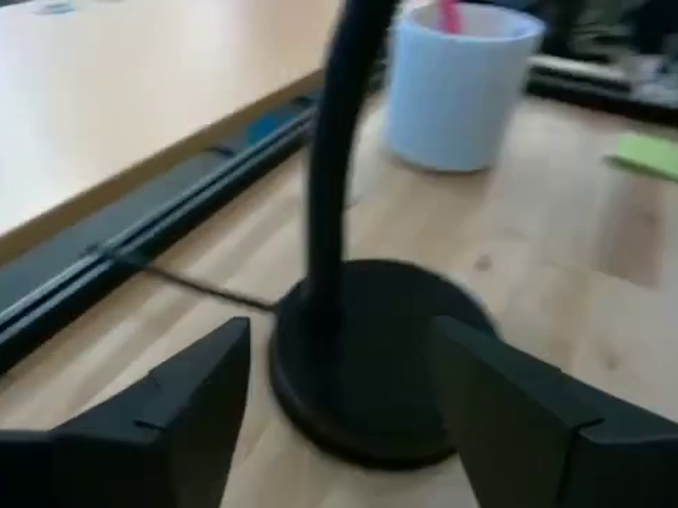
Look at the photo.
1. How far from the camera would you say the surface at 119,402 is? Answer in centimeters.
approximately 6.2 cm
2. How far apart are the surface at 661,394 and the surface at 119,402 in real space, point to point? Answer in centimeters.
approximately 30.6 cm
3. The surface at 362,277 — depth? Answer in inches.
approximately 11.2 in
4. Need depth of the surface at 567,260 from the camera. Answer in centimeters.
approximately 36.1 cm
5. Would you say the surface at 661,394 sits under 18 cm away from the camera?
nope
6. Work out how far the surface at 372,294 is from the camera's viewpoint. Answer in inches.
approximately 10.8 in
